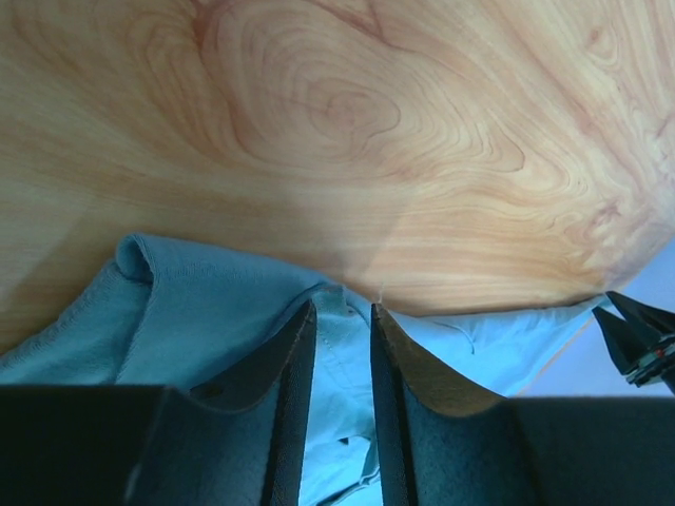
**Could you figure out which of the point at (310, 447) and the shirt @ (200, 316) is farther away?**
I think the point at (310, 447).

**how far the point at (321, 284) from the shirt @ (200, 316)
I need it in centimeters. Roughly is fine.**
approx 5cm

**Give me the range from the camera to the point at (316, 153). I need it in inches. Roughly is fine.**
It's roughly 4in from the lens.

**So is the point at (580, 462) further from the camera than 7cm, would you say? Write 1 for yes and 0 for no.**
0

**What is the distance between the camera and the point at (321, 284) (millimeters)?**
Roughly 145mm from the viewpoint.

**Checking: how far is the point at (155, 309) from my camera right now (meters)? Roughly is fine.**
I'd say 0.10m.

